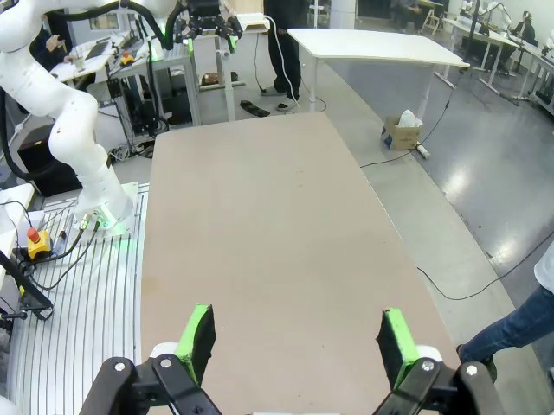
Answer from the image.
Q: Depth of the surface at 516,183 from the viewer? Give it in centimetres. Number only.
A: 215.5
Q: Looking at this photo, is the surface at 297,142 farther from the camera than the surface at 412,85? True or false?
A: false
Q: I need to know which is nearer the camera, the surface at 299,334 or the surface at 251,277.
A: surface at 299,334
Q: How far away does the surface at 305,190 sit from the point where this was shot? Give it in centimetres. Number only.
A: 80.7
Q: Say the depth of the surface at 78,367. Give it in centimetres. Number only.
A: 60.2
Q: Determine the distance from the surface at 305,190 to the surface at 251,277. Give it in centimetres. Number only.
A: 29.1
